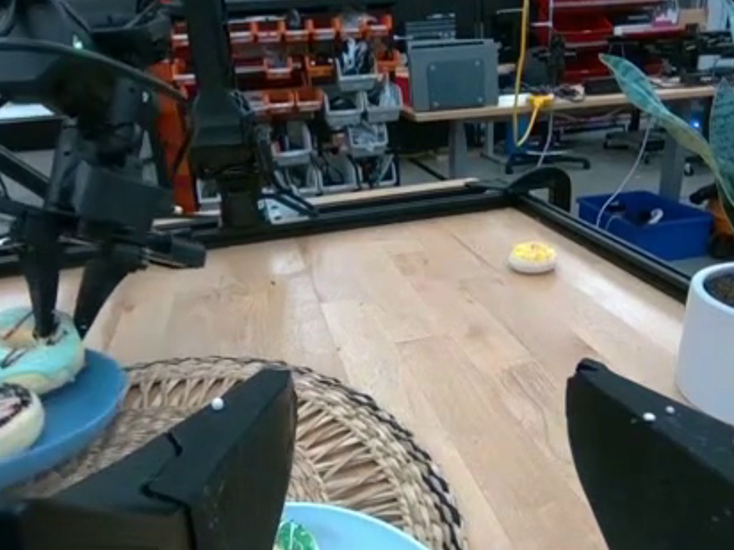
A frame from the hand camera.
How much distance separates the camera from the surface at column 171, row 470?
Answer:
around 64 mm
quick check: the surface at column 334, row 331 or the surface at column 237, row 255 closer to cam?
Answer:
the surface at column 334, row 331
please estimate depth for the surface at column 376, row 127
Answer:
around 2349 mm
Say the depth of the surface at column 649, row 315.
Answer:
around 481 mm
